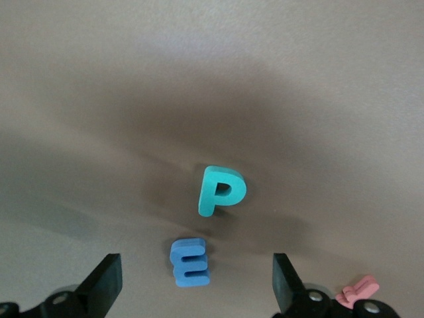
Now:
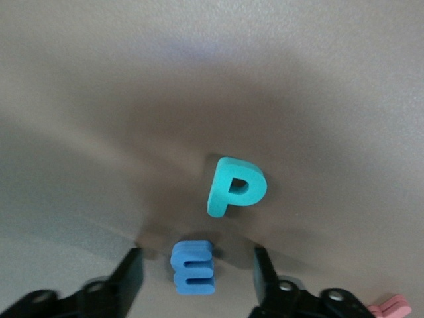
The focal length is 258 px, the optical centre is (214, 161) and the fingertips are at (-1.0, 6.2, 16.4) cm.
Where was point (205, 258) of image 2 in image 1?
[199, 253]
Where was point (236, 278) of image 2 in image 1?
[228, 269]
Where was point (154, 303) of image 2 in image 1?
[157, 297]
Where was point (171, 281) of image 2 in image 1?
[171, 275]
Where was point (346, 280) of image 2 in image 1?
[324, 265]
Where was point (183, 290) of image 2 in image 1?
[182, 283]
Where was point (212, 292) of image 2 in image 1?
[207, 283]
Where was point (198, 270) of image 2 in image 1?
[194, 264]
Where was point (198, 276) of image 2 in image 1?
[195, 269]
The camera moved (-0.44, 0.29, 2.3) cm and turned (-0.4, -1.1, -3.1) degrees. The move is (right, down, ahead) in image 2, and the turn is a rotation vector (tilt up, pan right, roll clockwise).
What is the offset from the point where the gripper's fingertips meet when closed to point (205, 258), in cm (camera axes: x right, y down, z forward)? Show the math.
Same point in image 1: (199, 253)
Lens distortion: small
With the camera's turn undone = (199, 253) rotated by (0.4, 1.1, 3.1) degrees = (199, 250)
Shift in y = 250 − 258 = -8 px, too small to triangulate
Estimated depth ≈ 14.3 cm
Right of the camera = (x − centre x) × depth / focal length = (205 − 214) × 14.3 / 258 = -0.5 cm
Down from the camera = (y − centre y) × depth / focal length = (258 − 161) × 14.3 / 258 = 5.4 cm
Offset = (right, down, depth) − fingertips = (-0.5, 5.4, 14.3) − (-1.0, 6.2, 16.4) = (0.5, -0.8, -2.1) cm
Between the fingers? yes
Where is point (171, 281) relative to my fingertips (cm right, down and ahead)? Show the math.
Same point in image 1: (171, 275)
Lens distortion: small, but there's too little parallax to triangulate reliably
Estimated depth ≈ 16.1 cm
Right of the camera = (x − centre x) × depth / focal length = (171 − 214) × 16.1 / 258 = -2.7 cm
Down from the camera = (y − centre y) × depth / focal length = (281 − 161) × 16.1 / 258 = 7.5 cm
Offset = (right, down, depth) − fingertips = (-2.7, 7.5, 16.1) − (-1.0, 6.2, 16.4) = (-1.7, 1.3, -0.3) cm
Between the fingers? maybe
